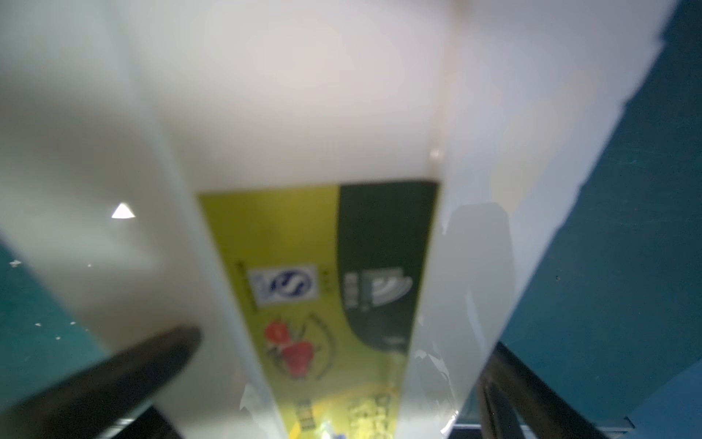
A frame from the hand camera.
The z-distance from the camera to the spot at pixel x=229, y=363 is 7.9 cm.
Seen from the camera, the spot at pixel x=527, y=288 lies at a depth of 19.5 cm.
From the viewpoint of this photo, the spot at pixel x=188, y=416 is 6.9 cm away.
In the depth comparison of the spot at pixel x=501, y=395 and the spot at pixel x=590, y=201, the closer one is the spot at pixel x=501, y=395.
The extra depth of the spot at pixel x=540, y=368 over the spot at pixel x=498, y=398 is 16.7 cm.
